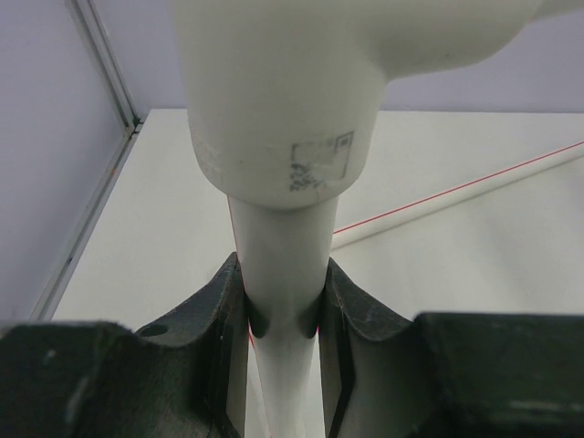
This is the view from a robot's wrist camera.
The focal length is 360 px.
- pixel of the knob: not in view
- the surface at (146, 244) depth estimate (centimetres): 48.1
- the elbow fitting located at (284, 101) distance from viewpoint (centimetres): 5.7
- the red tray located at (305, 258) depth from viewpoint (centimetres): no red tray in view
- lens-to-surface at (123, 38) distance (centimetres): 58.3
